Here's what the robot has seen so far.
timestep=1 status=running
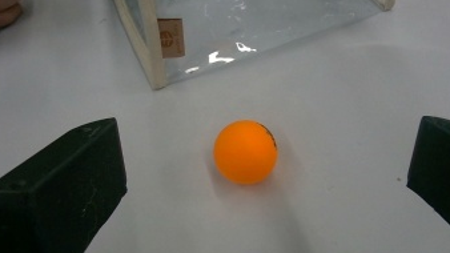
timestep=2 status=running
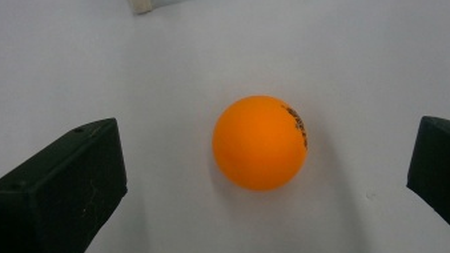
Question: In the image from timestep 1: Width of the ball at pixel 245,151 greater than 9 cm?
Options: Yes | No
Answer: No

